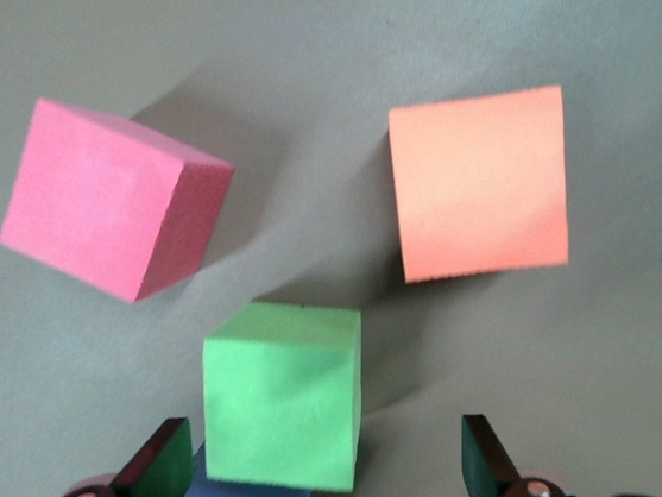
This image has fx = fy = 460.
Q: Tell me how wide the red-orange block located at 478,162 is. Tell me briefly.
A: Around 5.9cm, I'd say.
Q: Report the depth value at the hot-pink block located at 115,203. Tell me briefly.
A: Around 17.1cm.
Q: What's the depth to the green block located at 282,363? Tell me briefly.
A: 17.7cm from the camera.
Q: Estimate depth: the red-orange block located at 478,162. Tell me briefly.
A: I'd estimate 16.1cm.
